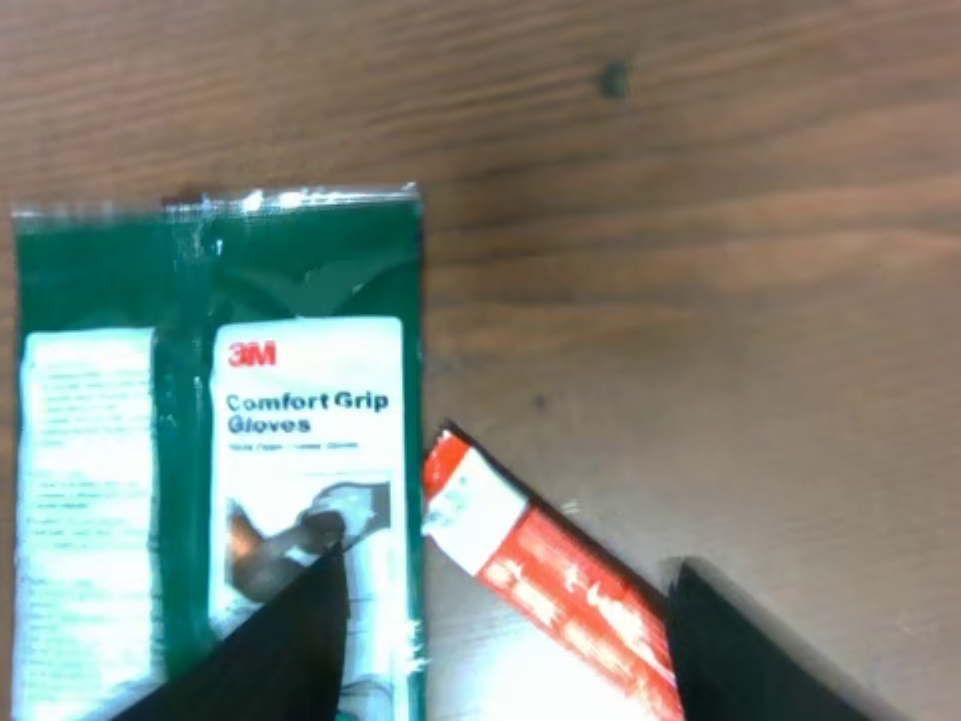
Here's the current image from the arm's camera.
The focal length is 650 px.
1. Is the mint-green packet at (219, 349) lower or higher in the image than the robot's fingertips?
Higher.
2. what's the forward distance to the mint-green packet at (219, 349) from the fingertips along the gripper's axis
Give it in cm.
11.7cm.
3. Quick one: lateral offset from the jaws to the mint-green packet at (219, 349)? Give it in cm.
9.0cm to the left.
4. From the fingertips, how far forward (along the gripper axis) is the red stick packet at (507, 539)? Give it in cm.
9.2cm.
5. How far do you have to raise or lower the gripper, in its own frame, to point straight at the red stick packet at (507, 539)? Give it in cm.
7.2cm down.
